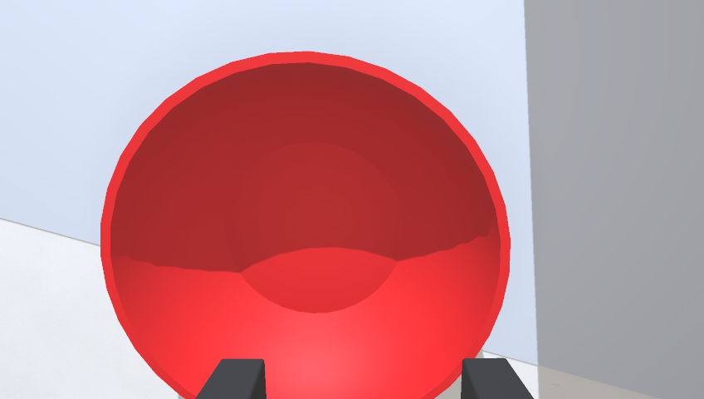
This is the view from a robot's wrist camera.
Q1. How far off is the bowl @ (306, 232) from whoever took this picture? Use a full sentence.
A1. The range from the camera to the bowl @ (306, 232) is 179 millimeters.

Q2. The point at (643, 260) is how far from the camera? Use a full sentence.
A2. The point at (643, 260) appears at a camera distance of 185 millimeters.

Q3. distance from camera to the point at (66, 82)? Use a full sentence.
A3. From where the picture was taken, the point at (66, 82) is about 171 millimeters away.

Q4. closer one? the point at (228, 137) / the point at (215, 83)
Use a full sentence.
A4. Comparing the point at (228, 137) with the point at (215, 83), the nearer to the camera is the point at (215, 83).

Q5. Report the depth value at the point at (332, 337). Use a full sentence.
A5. The point at (332, 337) appears at a camera distance of 184 millimeters.

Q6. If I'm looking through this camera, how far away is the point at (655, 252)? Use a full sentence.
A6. The camera sees the point at (655, 252) at a depth of 184 millimeters.

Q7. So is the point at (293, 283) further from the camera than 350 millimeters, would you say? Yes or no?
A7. no

